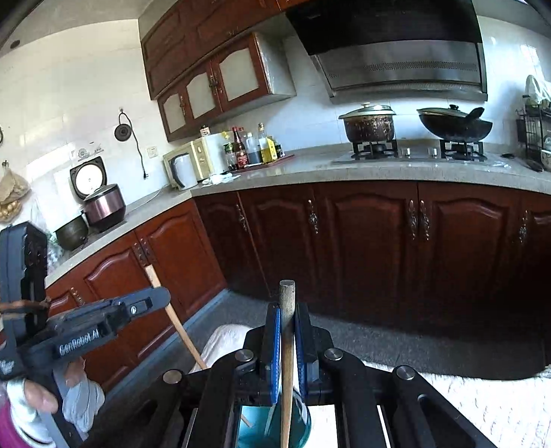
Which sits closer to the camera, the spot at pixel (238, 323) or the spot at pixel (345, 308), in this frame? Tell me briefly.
The spot at pixel (345, 308), it seems.
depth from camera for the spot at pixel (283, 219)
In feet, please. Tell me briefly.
Estimated at 3.4 ft.
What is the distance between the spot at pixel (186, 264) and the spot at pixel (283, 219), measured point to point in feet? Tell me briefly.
I get 2.2 ft.
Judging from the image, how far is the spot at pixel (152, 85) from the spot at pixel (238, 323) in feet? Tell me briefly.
The distance is about 6.4 ft.
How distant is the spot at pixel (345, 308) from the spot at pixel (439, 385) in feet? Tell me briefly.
They're about 2.8 ft apart.
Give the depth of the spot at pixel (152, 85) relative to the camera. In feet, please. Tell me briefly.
Somewhere near 4.8 ft.
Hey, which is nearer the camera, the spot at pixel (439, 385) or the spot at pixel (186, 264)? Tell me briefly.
the spot at pixel (439, 385)
